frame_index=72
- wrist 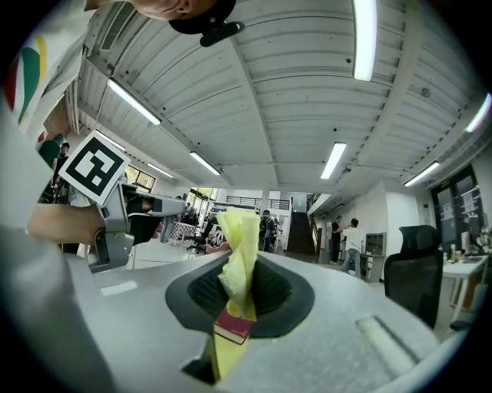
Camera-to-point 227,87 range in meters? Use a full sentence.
The distance from the camera to point 227,87 comes out to 1.3 m.
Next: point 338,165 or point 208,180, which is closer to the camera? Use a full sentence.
The nearer to the camera, of point 338,165 and point 208,180, is point 338,165.
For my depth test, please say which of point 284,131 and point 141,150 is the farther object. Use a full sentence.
Measured from the camera, the farther of point 284,131 and point 141,150 is point 141,150.
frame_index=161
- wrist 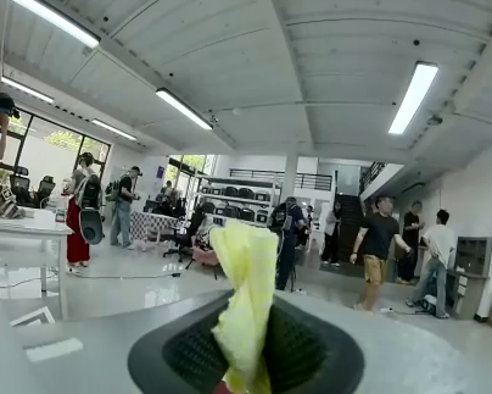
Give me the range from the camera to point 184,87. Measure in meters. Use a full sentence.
The depth of point 184,87 is 2.5 m.
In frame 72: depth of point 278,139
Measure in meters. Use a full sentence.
The estimated depth of point 278,139 from the camera is 2.1 m.
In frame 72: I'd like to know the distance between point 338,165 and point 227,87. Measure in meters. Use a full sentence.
Point 338,165 and point 227,87 sit about 2.9 m from each other.
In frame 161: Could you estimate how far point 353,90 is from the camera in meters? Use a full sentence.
The distance from the camera to point 353,90 comes out to 1.9 m.
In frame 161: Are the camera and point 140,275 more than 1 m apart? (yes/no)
yes
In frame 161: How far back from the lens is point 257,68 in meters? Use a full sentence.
Looking through the camera, point 257,68 is about 2.0 m away.
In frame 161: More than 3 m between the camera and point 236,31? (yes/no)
no
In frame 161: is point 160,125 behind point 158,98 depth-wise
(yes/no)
yes
